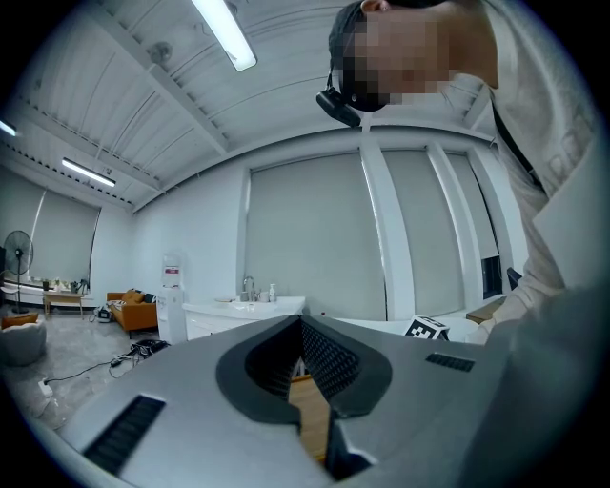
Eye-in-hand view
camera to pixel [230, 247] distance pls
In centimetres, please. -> 164.8 cm
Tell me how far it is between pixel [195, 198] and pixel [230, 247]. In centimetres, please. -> 126.5 cm
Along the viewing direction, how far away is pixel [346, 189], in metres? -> 1.654 m
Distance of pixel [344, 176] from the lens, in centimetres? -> 169.4 cm
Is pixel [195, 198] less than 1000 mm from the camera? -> no
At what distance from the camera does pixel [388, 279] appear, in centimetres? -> 130.0 cm
